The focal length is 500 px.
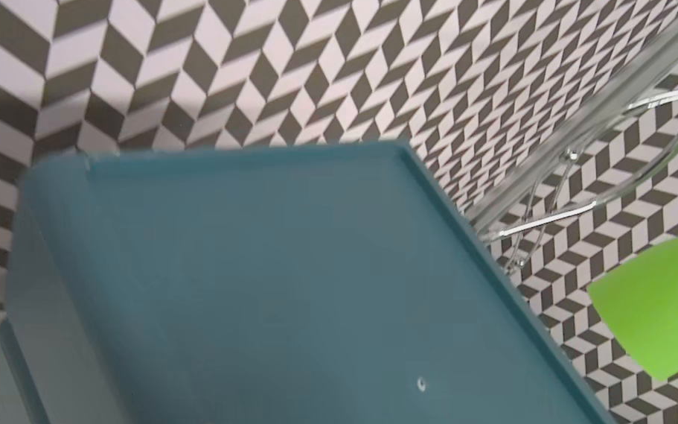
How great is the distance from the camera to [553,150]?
799 millimetres

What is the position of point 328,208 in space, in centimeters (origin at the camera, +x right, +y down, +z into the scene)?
(-0.5, -0.1, 20.2)

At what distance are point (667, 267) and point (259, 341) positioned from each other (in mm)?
367

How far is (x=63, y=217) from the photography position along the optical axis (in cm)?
12.1

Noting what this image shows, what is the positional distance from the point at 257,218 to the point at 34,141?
0.635 feet

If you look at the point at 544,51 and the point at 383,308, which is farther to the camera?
the point at 544,51

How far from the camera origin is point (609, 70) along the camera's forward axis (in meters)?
0.705

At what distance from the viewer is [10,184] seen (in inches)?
11.40

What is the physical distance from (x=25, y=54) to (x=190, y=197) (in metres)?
0.158

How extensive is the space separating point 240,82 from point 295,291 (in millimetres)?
223

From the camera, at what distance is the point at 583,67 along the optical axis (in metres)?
0.654

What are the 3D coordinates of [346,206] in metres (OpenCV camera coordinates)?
(0.002, -0.001, 0.210)

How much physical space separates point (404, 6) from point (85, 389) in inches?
13.75

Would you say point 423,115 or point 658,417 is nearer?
point 423,115

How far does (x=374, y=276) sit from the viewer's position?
194mm

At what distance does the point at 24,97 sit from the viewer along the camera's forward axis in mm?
256

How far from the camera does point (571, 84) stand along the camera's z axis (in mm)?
680

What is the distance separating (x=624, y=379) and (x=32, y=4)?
32.12 inches

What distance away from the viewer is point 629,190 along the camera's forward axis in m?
0.541

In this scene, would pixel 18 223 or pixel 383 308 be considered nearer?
pixel 18 223

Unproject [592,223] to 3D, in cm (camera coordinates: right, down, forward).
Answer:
(34.3, 2.1, 78.4)

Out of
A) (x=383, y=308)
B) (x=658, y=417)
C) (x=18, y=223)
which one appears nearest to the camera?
(x=18, y=223)

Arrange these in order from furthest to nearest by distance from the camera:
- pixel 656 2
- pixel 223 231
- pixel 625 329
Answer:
pixel 656 2, pixel 625 329, pixel 223 231
